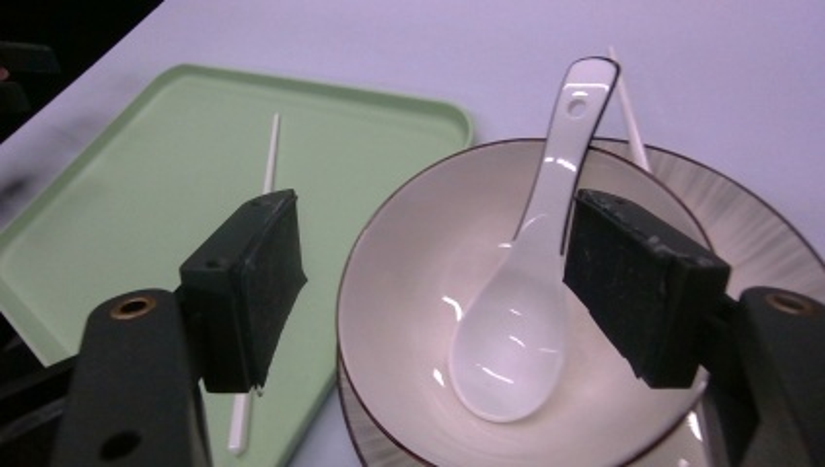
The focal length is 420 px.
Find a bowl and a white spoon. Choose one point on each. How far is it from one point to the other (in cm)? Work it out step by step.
Bowl: pixel (429, 292), depth ~ 17.5 cm
White spoon: pixel (520, 322), depth ~ 15.9 cm
Difference in the image plane ~ 3.5 cm
Depth difference = 17.5 - 15.9 = 1.6 cm
Distance = sqrt(difference in the image plane**2 + depth difference**2) = sqrt(3.5**2 + 1.6**2) = 3.8 cm
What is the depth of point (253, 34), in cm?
45.5
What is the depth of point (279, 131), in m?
0.335
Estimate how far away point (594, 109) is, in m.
0.142
